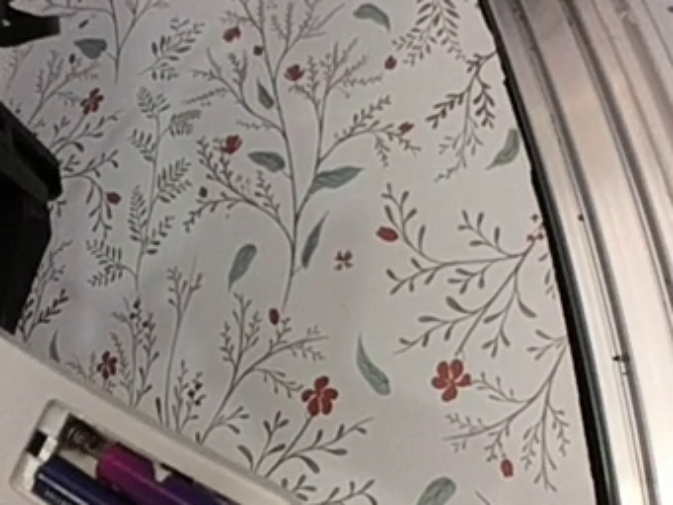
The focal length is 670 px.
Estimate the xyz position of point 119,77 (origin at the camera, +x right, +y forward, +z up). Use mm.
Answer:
(-143, 421, 116)

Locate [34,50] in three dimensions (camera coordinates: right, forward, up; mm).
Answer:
(-225, 456, 153)

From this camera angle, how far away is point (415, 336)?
31.9 centimetres

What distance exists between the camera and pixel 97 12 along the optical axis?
1.475 ft

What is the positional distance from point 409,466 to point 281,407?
0.227 feet

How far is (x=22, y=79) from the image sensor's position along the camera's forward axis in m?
0.45

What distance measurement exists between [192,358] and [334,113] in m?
0.15

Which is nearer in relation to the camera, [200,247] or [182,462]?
[182,462]

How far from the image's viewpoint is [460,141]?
34.6cm

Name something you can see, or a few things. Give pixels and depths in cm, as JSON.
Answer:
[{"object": "remote control", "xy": [28, 421], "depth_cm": 13.8}]

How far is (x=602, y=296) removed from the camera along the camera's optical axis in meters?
0.30

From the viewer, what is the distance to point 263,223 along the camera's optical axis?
1.173 feet

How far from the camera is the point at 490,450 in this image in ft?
0.96

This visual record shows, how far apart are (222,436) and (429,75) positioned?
0.22 m

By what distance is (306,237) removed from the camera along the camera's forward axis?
349mm

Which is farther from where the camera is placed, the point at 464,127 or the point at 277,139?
the point at 277,139

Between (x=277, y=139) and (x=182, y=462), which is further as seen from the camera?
(x=277, y=139)

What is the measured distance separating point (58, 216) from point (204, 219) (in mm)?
104
